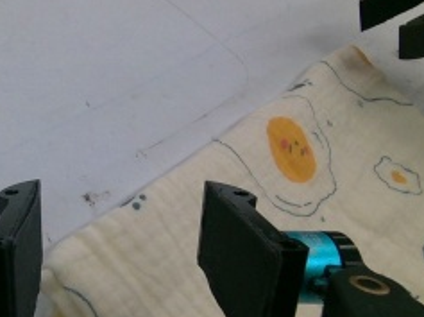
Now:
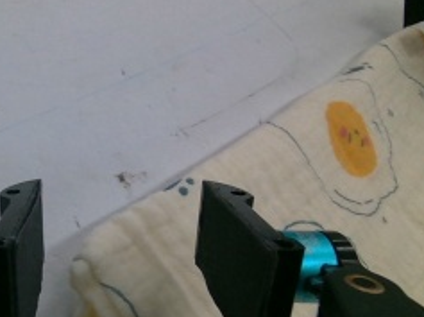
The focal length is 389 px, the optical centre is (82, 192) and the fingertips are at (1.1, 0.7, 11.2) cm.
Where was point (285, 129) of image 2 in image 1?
[229, 146]
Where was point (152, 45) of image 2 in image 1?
[114, 78]
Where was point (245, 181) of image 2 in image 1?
[192, 193]
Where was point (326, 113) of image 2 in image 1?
[267, 129]
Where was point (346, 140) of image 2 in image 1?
[287, 151]
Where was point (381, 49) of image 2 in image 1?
[322, 65]
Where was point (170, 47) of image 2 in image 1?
[130, 78]
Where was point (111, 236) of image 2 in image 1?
[73, 248]
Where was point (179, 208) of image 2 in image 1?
[133, 221]
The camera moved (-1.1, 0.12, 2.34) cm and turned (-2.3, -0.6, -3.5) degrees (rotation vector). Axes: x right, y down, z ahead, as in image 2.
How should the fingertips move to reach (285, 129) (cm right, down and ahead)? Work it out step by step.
Same point in image 1: (229, 146)
Lens distortion: small
Without the rotation = (229, 146) rotated by (2.3, 0.6, 3.5) degrees = (237, 139)
Parallax in x = 237 - 285 = -48 px
Pixels from centre = 237 - 82 = 155 px
Depth = (focal length * move right - pixels from centre * move ahead) / parallax = (389 * (-1.1) - 155 * 2.34) / (-48) = (-427.9 - 362.7) / (-48) = -790.6 / (-48) = 16.5 cm
Right of the camera = (x - centre x) * depth / focal length = (285 - 82) * 16.5 / 389 = 8.6 cm
Down from the camera = (y - centre y) * depth / focal length = (129 - 192) * 16.5 / 389 = -2.7 cm
From the fingertips = (right, down, depth) - fingertips = (8.6, -2.7, 16.5) - (1.1, 0.7, 11.2) = (7.5, -3.4, 5.3) cm
Would closing now pinch that exact spot? no
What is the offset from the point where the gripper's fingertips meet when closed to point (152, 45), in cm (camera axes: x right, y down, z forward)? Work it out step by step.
Same point in image 1: (114, 78)
Lens distortion: small
Without the rotation = (114, 78) rotated by (2.3, 0.6, 3.5) degrees = (126, 63)
Parallax in x = 126 - 152 = -26 px
Pixels from centre = 126 - 82 = 44 px
Depth = (focal length * move right - pixels from centre * move ahead) / parallax = (389 * (-1.1) - 44 * 2.34) / (-26) = (-427.9 - 102.96) / (-26) = -530.86 / (-26) = 20.4 cm
Right of the camera = (x - centre x) * depth / focal length = (152 - 82) * 20.4 / 389 = 3.7 cm
Down from the camera = (y - centre y) * depth / focal length = (45 - 192) * 20.4 / 389 = -7.7 cm
From the fingertips = (right, down, depth) - fingertips = (3.7, -7.7, 20.4) - (1.1, 0.7, 11.2) = (2.6, -8.4, 9.2) cm
Would closing now pinch that exact spot? no
